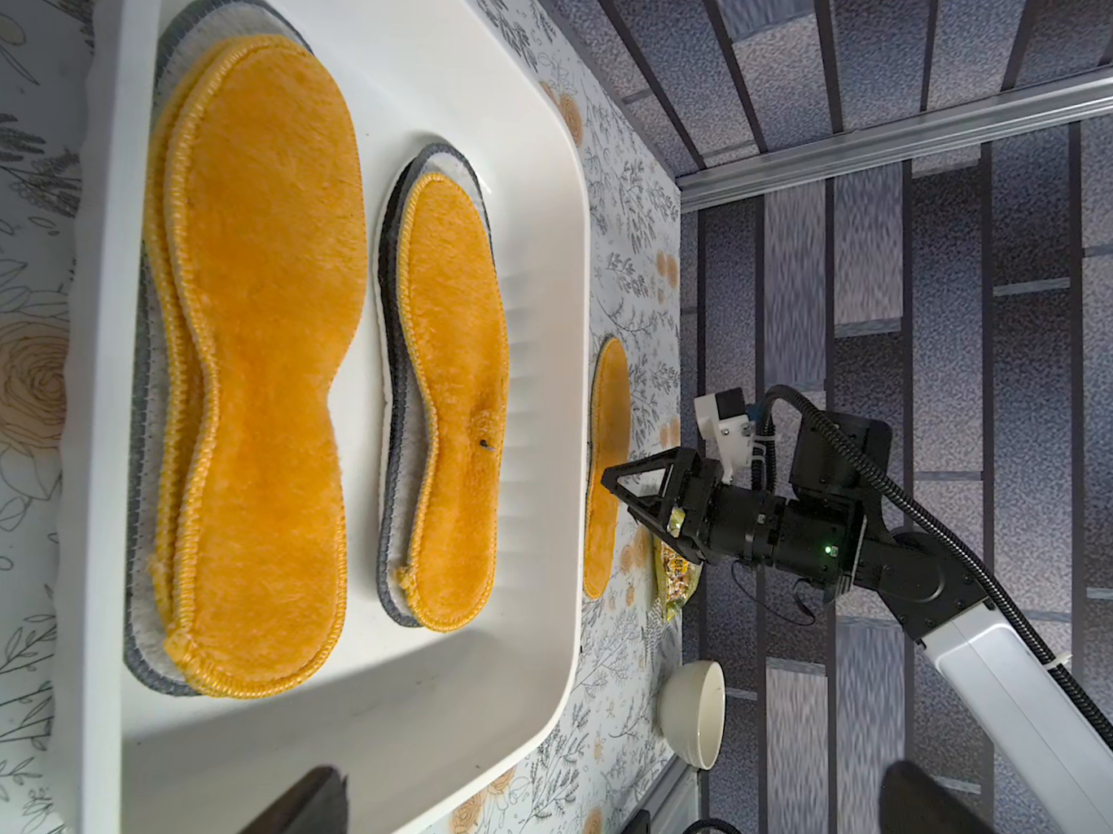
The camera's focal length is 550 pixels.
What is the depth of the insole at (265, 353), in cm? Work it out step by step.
True span ≈ 23.2 cm
Opposite edges: (264, 36), (267, 694)
Apparent span = √((267 − 264)² + (694 − 36)²) = 658 px
Distance from the camera = focal length × true span / apparent span = 550 × 23.2 / 658 = 19.4 cm
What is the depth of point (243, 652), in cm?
18.8
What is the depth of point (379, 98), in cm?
28.6
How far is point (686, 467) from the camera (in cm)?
44.8
